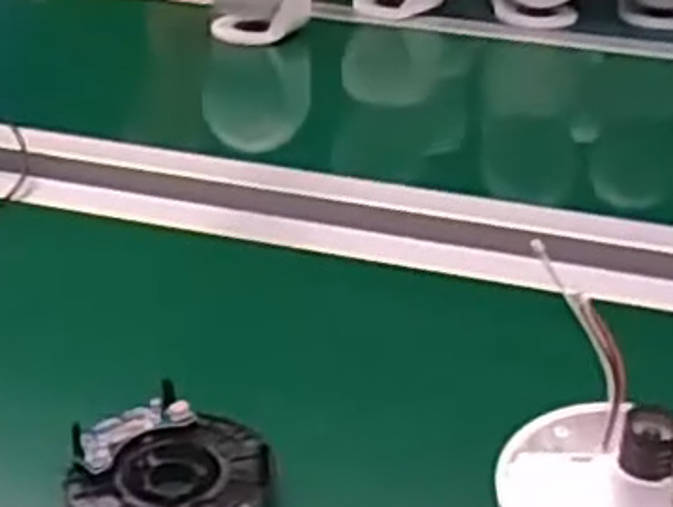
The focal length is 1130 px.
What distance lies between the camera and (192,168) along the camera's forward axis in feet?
3.134

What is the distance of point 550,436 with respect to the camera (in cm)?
51.3

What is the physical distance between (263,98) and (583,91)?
415 mm

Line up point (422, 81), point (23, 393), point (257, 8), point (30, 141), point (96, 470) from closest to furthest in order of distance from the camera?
point (96, 470), point (30, 141), point (23, 393), point (257, 8), point (422, 81)

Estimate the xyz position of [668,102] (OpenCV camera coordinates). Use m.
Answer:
(0.418, -0.190, 1.409)

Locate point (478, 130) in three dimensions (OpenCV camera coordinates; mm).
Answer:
(182, -157, 1433)

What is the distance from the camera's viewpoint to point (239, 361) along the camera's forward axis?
1.162m

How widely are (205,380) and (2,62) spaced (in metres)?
1.195

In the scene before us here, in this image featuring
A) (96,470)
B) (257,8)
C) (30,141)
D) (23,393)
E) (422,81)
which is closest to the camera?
(96,470)

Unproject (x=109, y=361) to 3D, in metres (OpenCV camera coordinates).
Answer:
(-0.220, 0.105, 1.109)

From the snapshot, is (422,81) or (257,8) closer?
(257,8)

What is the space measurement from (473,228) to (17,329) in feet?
1.410

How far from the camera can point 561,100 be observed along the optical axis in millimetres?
1401

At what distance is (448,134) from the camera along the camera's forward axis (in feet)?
4.697

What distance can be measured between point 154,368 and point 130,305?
0.075 meters

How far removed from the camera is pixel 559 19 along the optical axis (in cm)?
130.0

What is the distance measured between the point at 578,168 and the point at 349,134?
0.293 metres

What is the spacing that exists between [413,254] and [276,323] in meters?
0.246

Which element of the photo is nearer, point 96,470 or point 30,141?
point 96,470

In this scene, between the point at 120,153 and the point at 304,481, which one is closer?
the point at 120,153

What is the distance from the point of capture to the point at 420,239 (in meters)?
0.950

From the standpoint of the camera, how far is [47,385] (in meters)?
1.076

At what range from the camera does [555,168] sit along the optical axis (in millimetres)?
1423
